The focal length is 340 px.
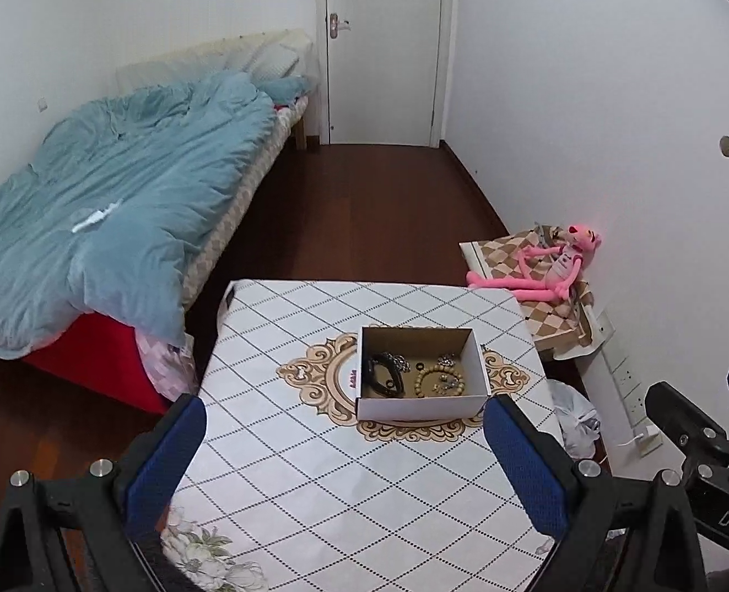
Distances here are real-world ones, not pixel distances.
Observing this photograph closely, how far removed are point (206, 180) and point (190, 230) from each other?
0.20 meters

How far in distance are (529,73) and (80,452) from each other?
2.16 m

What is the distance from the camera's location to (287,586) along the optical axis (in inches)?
11.06

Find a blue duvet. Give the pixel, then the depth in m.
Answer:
(92, 221), 0.499 m

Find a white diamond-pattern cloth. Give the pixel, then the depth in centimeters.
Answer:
[340,501], 36.9 centimeters

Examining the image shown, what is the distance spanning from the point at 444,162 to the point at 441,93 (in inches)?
21.84

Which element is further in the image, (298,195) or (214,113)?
(298,195)

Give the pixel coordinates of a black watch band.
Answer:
[385,381]

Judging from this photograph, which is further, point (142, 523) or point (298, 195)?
point (298, 195)

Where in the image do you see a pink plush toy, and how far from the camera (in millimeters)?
(549, 267), 1024 millimeters

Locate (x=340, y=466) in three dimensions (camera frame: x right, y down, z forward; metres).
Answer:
(-0.029, 0.224, 0.404)

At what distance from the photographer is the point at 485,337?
0.57m

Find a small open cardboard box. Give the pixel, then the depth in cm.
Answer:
(420,405), 41.7 cm

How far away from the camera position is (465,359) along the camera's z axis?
513 millimetres

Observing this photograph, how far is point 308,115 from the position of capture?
2219 mm

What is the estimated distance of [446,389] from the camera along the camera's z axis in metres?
0.49

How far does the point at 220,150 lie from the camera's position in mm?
864

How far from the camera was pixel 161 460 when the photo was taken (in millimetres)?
73

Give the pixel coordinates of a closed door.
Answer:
(384, 33)

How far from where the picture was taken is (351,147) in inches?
92.94

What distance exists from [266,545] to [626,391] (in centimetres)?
91.0

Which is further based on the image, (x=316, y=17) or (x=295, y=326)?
(x=316, y=17)

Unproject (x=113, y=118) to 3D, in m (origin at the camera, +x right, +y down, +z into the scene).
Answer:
(-1.445, -1.056, 1.366)
